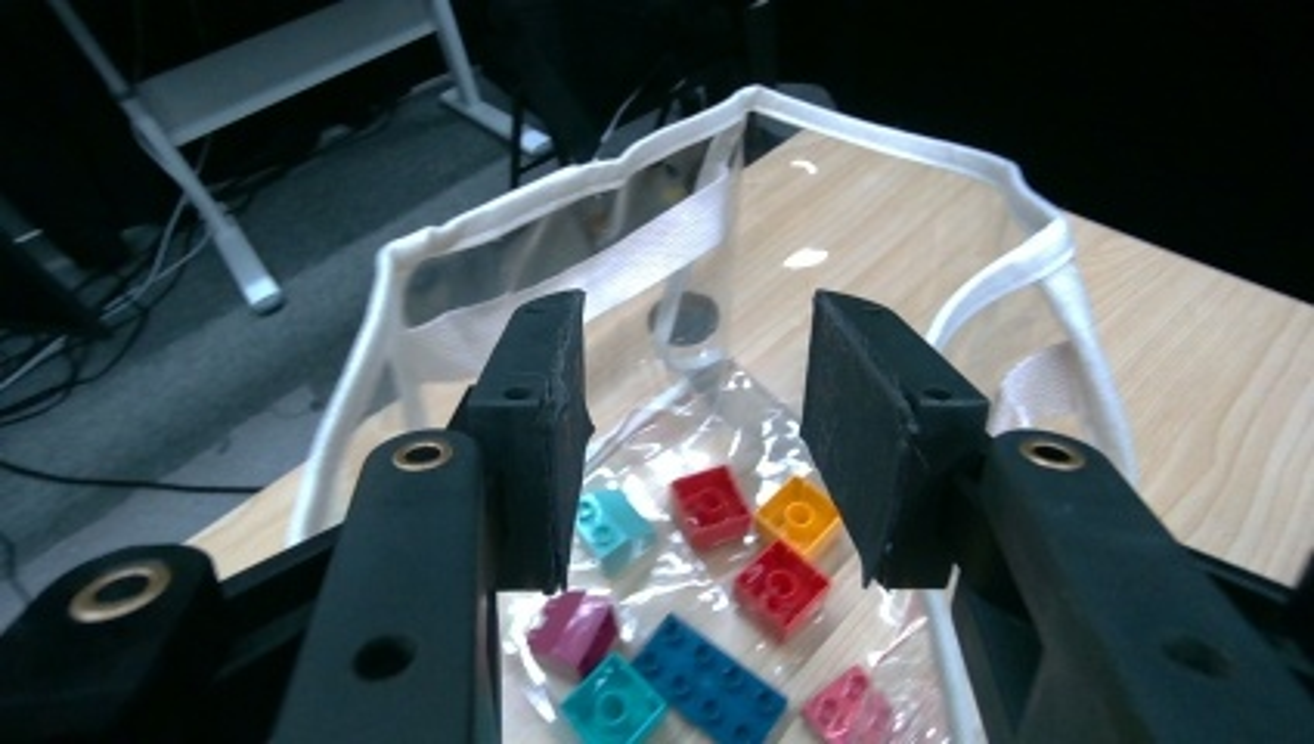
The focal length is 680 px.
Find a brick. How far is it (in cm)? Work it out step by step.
Pixel: (714, 506)
Edge pixels: (694, 477), (728, 543)
Size in pixels = √((728 − 694)² + (543 − 477)²) = 74 px
Physical size ≈ 3.6 cm
Depth = focal length × physical size / size in pixels = 680 × 3.6 / 74 = 33.1 cm
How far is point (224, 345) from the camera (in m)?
1.453
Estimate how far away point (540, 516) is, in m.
0.084
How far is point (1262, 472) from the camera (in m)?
0.332
